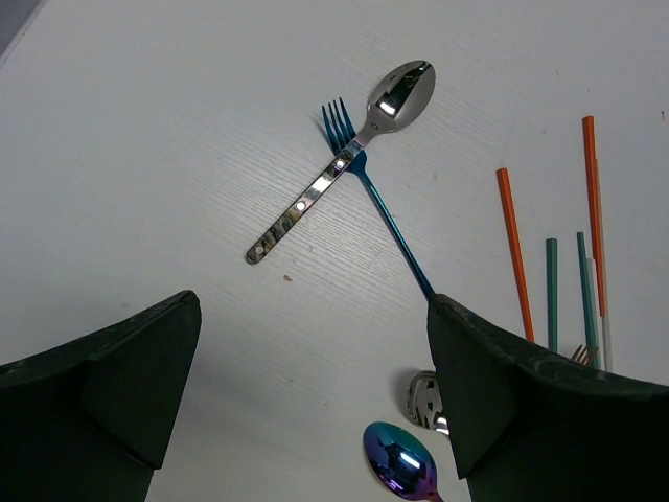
* **measured depth of the blue fork (mm):** 334
* **remaining TCP advance to the silver spoon at column 400, row 98 (mm):** 222
* **the blue fork left/right of gripper:** right
* **the silver spoon at column 400, row 98 lateral displacement from the gripper axis (mm; positive means right):** 63
